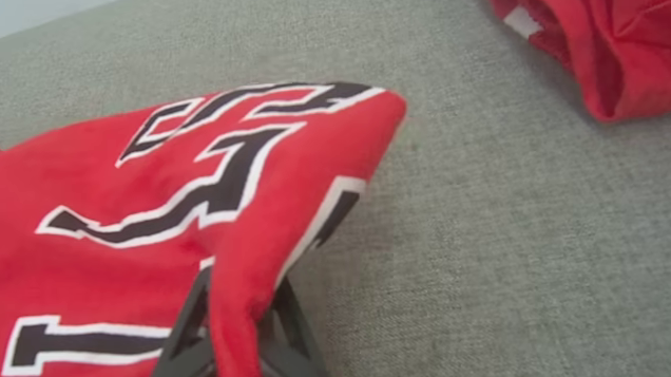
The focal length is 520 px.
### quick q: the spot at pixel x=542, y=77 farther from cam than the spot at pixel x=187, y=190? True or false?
True

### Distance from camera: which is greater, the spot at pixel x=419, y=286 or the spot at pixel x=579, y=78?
The spot at pixel x=579, y=78

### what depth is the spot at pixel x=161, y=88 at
About 22.5 centimetres

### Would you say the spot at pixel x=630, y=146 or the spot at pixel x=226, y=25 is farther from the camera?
The spot at pixel x=226, y=25

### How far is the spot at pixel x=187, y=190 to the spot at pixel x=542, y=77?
About 13.2 centimetres

